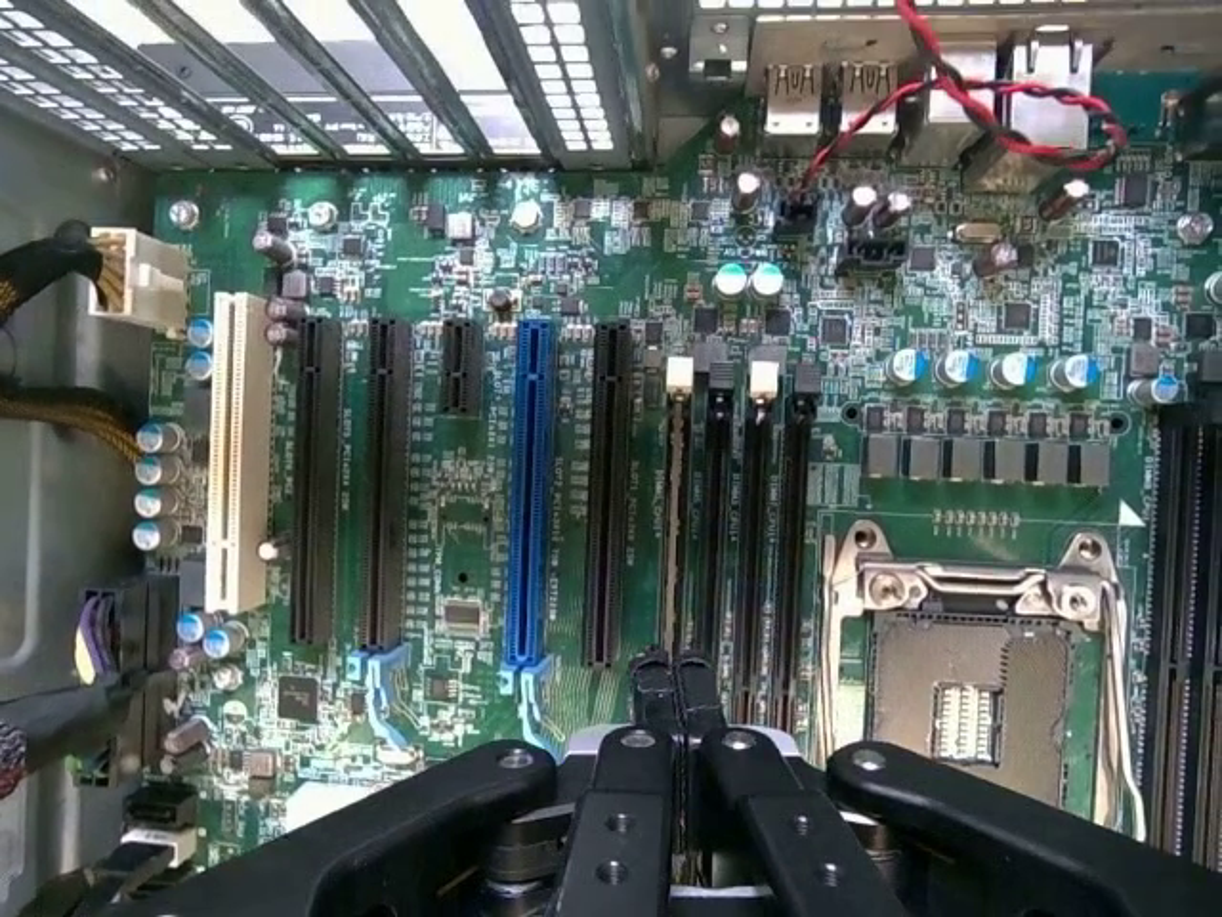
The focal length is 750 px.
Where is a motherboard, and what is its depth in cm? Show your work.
Position in the image: (493, 434)
Opposite edges: (148, 485), (1157, 454)
Span in pixels = sqrt((1157 - 148)^2 + (485 - 454)^2) = 1009 px
Physical span ≈ 27.1 cm
Depth = focal length * physical span / span in pixels = 750 * 27.1 / 1009 = 20.1 cm
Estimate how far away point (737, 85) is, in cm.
18.4
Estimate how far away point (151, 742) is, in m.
0.207
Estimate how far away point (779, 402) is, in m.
0.196
